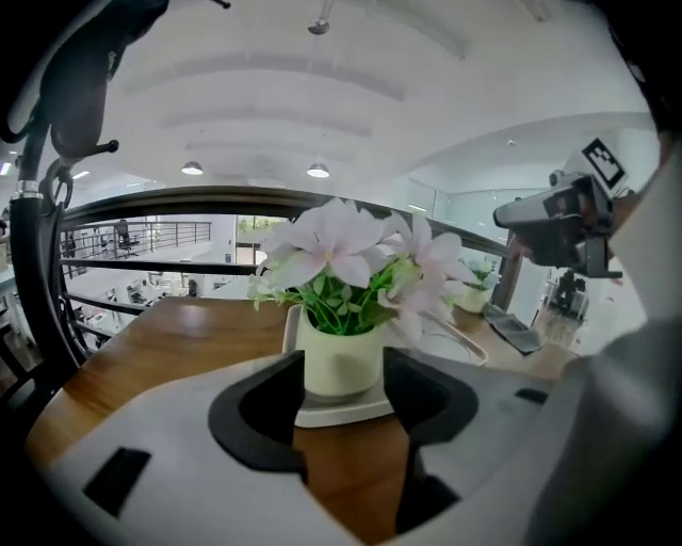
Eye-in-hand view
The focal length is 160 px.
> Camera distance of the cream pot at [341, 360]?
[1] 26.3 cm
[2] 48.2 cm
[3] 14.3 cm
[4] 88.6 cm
3
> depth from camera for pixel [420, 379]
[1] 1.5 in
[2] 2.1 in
2
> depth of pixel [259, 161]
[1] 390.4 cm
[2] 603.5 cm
1
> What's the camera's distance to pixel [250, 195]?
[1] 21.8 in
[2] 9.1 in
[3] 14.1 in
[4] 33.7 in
3
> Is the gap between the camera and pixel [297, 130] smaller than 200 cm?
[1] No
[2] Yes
1
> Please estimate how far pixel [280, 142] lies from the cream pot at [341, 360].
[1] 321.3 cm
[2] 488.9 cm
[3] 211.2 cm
2
